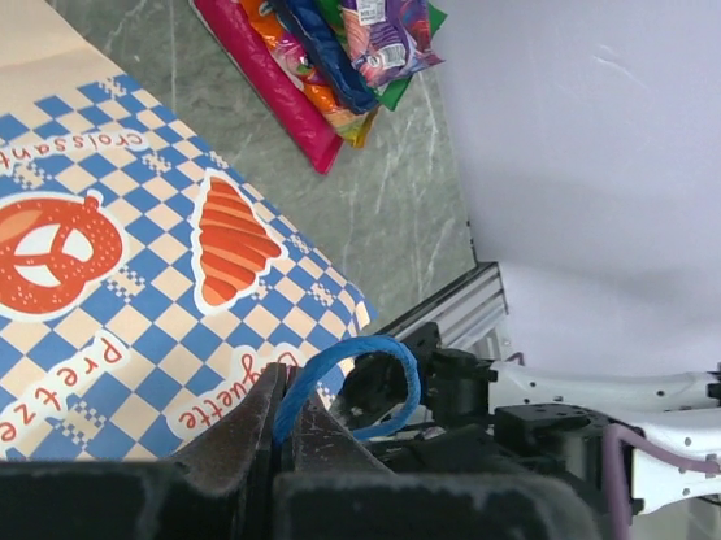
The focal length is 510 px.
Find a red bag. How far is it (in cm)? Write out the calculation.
Pixel: (295, 117)
Edges: (255, 90), (283, 69)
Span in the image = √((283 − 255)² + (90 − 69)²) = 35 px
Physical span ≈ 3.4 cm
Depth = focal length × physical span ÷ span in the image = 510 × 3.4 ÷ 35 = 49.5 cm
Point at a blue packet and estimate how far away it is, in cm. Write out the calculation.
Pixel: (302, 18)
Edges: (312, 61), (339, 44)
Span in the image = √((339 − 312)² + (61 − 44)²) = 32 px
Physical span ≈ 2.8 cm
Depth = focal length × physical span ÷ span in the image = 510 × 2.8 ÷ 32 = 44.6 cm
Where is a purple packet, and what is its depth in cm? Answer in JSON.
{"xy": [387, 31], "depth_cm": 41.9}
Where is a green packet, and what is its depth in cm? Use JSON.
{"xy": [391, 94], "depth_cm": 47.8}
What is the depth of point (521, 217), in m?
0.760
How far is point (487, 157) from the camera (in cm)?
75.6
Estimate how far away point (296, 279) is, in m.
0.226
